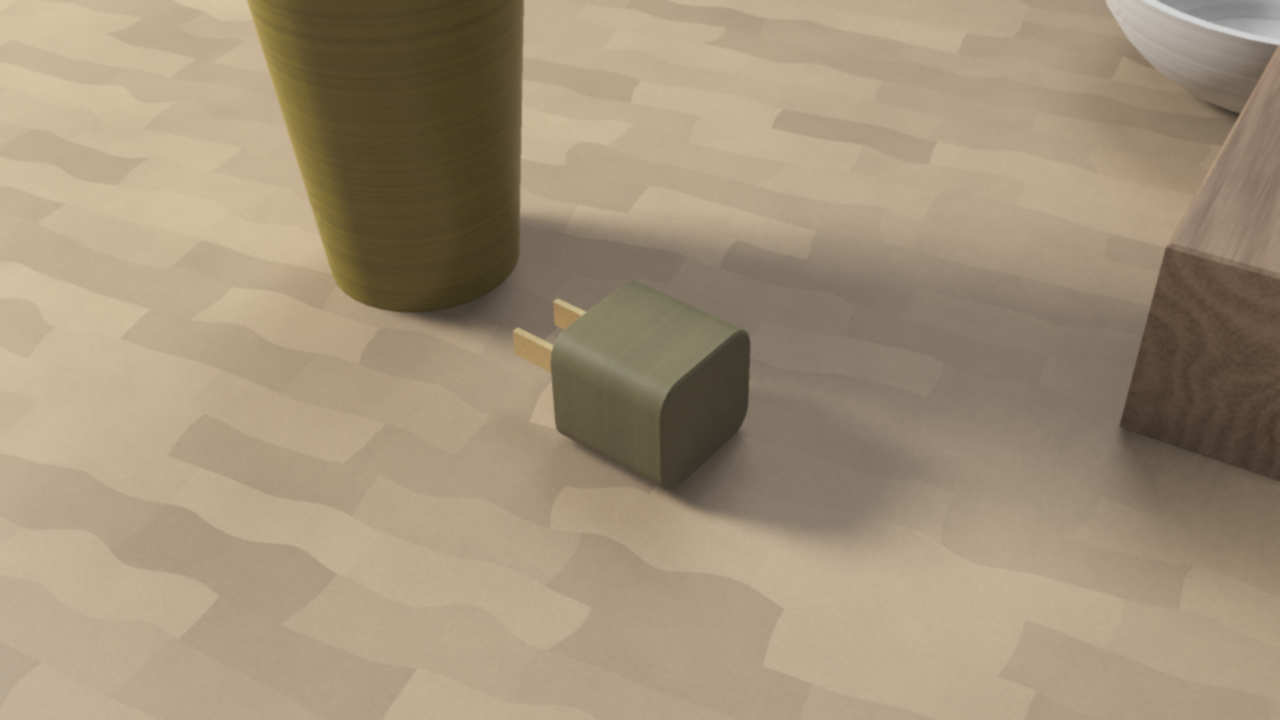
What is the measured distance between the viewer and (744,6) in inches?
17.69

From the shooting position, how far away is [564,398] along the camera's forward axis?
0.281m

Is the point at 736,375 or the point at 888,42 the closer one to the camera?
the point at 736,375

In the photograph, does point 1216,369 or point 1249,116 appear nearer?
point 1216,369

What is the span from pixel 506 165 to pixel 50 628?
0.441ft

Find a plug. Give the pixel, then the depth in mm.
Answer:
(645, 380), 265 mm

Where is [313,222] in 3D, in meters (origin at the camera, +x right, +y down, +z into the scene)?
(-0.083, -0.035, 0.358)

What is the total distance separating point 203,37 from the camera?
440 mm

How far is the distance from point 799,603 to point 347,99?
135 mm

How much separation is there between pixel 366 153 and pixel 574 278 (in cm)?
6.3

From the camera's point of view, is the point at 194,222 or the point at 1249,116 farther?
the point at 194,222

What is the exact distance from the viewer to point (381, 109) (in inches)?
11.34

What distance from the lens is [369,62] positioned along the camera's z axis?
0.280m

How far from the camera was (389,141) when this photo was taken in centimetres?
29.4

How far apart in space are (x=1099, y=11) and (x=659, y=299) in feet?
0.762

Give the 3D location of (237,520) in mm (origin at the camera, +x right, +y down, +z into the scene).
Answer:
(-79, 31, 276)

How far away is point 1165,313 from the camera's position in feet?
0.887

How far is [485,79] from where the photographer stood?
0.966 ft
